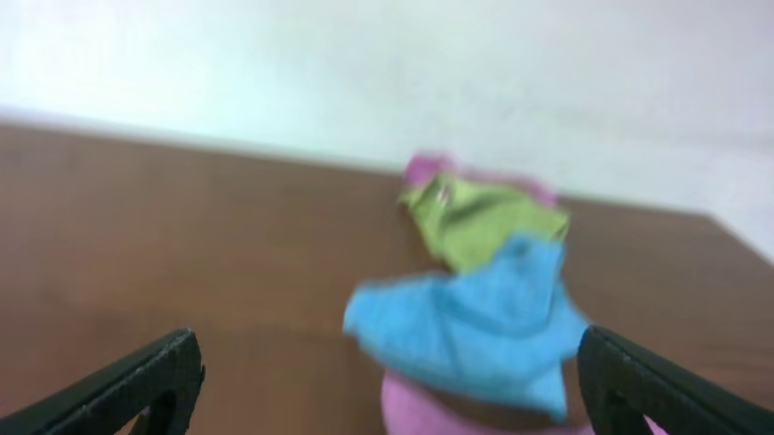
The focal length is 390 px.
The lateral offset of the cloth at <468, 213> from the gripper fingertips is nine centimetres right.
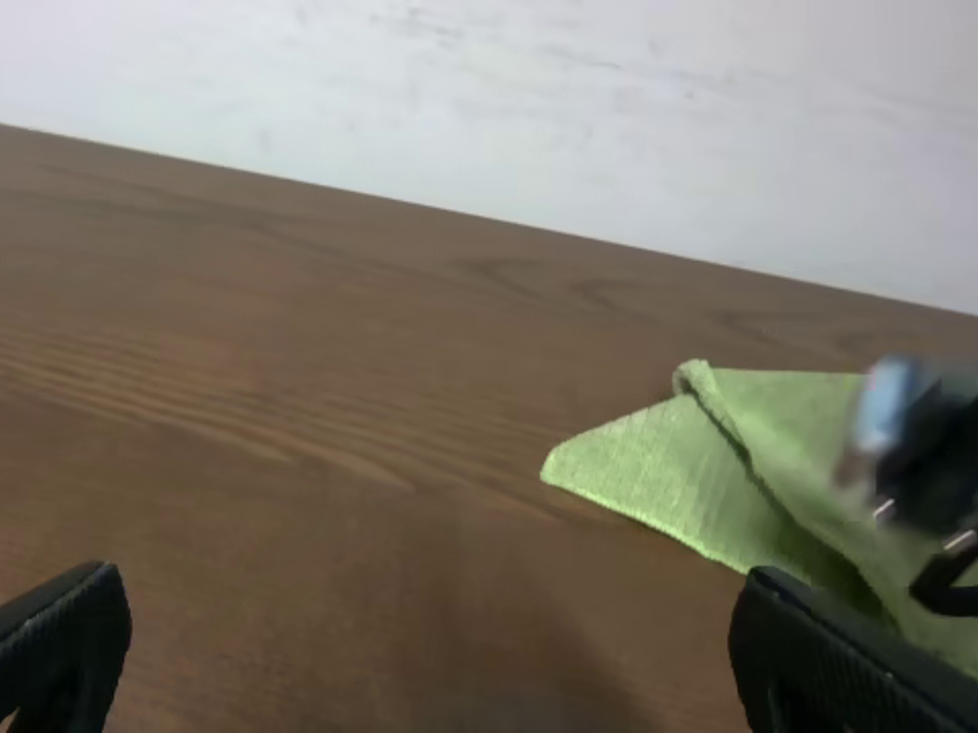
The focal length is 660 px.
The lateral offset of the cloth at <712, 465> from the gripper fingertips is sixteen centimetres right.
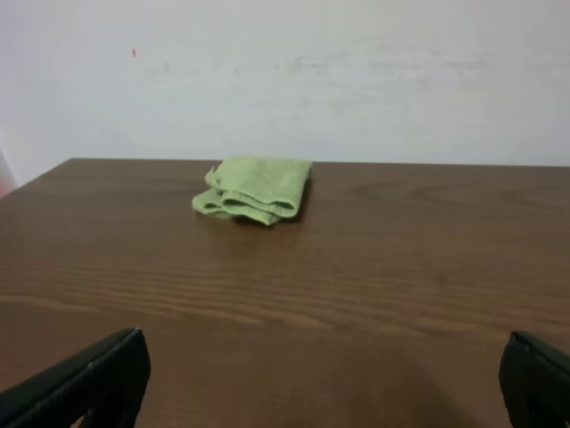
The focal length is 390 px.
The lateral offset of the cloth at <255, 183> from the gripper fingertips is eight centimetres left.
